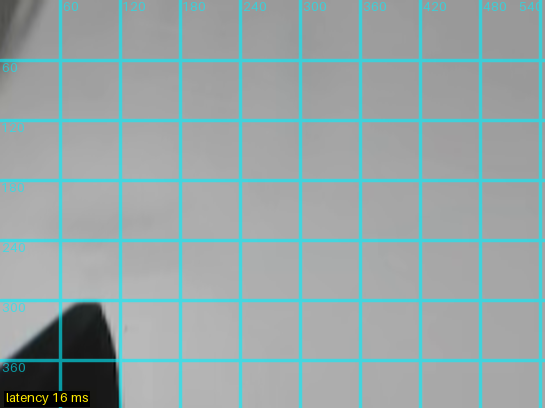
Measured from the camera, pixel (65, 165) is 360 mm away.
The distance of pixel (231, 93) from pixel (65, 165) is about 74 mm.
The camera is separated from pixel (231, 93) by 370 mm.
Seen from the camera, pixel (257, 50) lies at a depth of 379 mm.
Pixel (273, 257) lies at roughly 339 mm from the camera.
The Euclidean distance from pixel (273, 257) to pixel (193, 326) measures 40 mm.
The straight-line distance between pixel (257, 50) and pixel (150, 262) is 106 mm.
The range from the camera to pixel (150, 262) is 341 mm.
